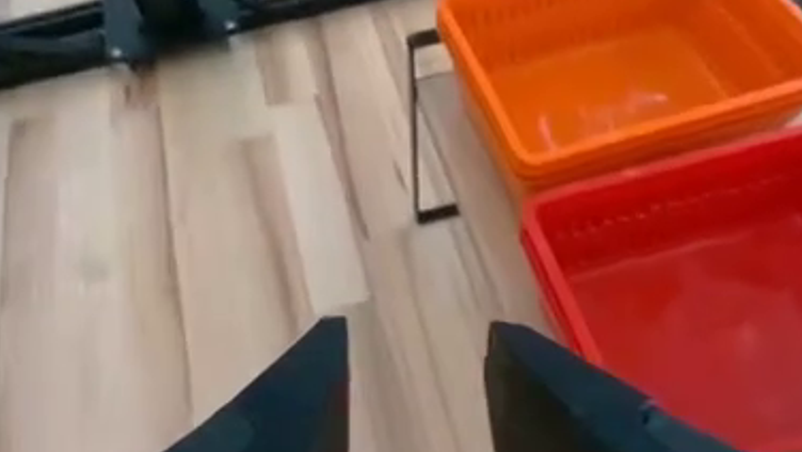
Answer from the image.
Q: Is the red basket at column 749, row 297 beyond where the jaws end up after a 13 cm advance along their pointing direction?
A: Yes.
Q: Is the orange basket at column 645, row 39 beyond where the jaws end up after a 60 cm advance along their pointing direction?
A: No.
Q: Determine the lateral and vertical displacement of the end effector required to align it with the orange basket at column 645, row 39 in the gripper's frame. Answer in a sentence.
A: You'd go 16 cm right and 1 cm up.
Q: how far left-right is the red basket at column 749, row 297 relative to the hand
Tell me briefly.
A: 17 cm right or so.
